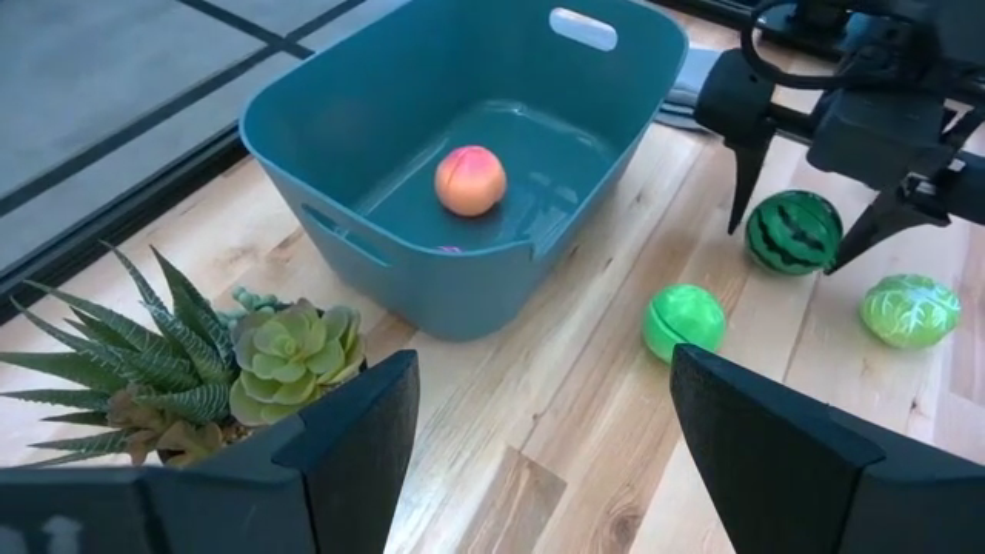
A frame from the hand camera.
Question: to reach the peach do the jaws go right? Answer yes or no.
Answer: No

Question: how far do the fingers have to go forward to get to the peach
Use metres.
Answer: 0.273

